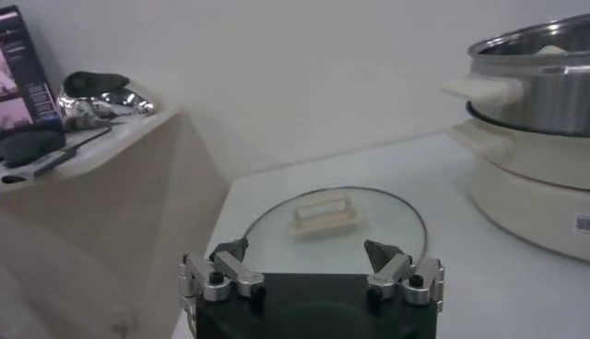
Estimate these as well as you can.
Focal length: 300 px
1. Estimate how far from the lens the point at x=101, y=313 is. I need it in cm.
95.2 centimetres.
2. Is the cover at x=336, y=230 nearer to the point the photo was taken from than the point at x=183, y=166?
Yes.
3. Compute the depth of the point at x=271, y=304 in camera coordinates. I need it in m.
0.143 metres.
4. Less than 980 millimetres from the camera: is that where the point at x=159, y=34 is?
Yes.
